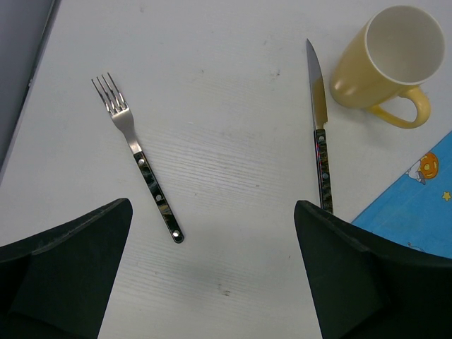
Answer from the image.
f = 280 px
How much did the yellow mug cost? The photo can't tell us what the mug cost.
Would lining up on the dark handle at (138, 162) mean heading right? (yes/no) no
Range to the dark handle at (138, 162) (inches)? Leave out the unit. 12.6
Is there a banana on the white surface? No, there is no banana on the white surface.
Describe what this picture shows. A fork, a knife and a yellow mug lie on a white surface beside a blue patterned item, with dark gripper fingers at the bottom edge.
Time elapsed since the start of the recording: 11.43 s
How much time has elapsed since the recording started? 11.43 s have elapsed since the recording started.
